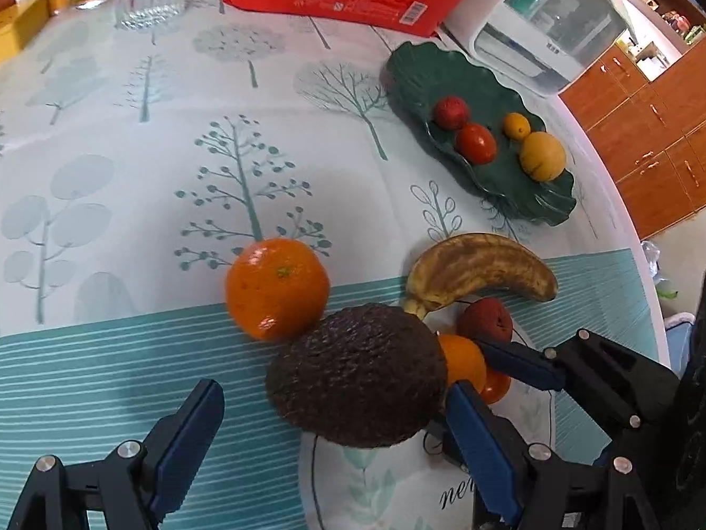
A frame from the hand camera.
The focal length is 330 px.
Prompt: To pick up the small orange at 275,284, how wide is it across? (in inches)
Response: 1.8

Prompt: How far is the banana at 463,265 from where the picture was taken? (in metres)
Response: 0.170

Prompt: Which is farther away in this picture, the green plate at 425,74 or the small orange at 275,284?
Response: green plate

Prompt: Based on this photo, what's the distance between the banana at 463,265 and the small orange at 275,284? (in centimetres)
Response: 10.5

